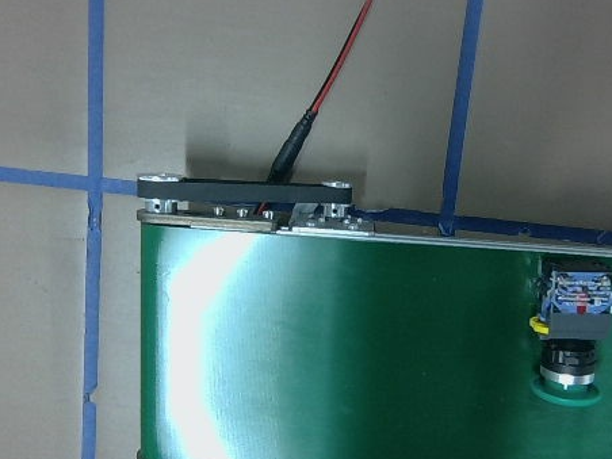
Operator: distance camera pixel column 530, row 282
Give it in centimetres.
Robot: 35 centimetres
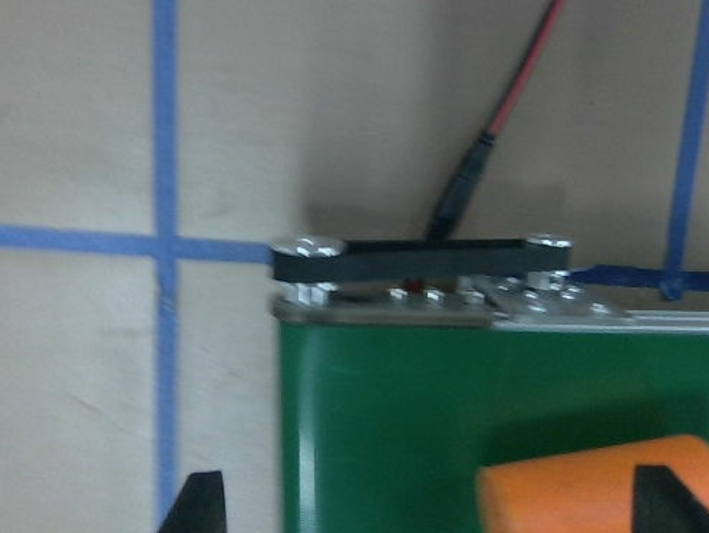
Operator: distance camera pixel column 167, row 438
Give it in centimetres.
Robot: 32 centimetres
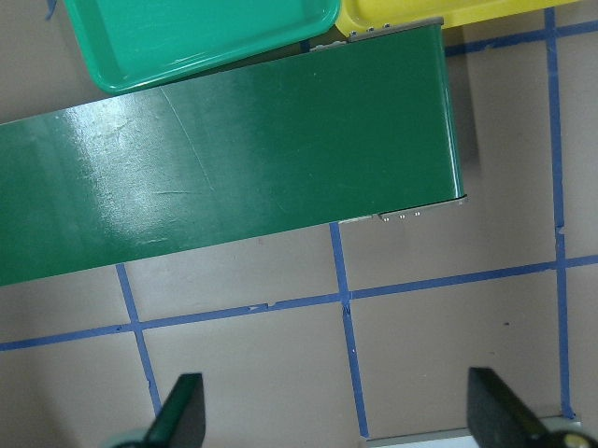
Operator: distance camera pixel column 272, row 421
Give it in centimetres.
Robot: 53 centimetres
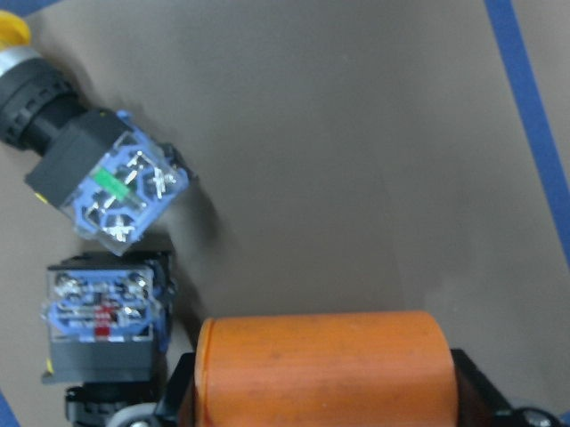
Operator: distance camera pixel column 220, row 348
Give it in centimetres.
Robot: 12 centimetres
